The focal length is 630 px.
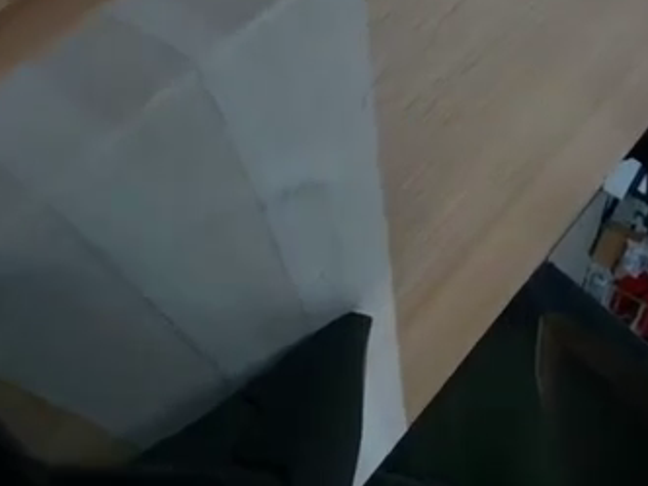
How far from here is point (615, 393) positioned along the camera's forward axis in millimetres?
71

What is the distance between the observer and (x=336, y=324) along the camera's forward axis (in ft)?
0.324

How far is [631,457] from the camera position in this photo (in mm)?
68

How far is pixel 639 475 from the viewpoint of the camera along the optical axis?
67mm

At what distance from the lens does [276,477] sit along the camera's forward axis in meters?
0.059

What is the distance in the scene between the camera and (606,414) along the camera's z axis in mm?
74

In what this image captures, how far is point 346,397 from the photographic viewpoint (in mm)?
85
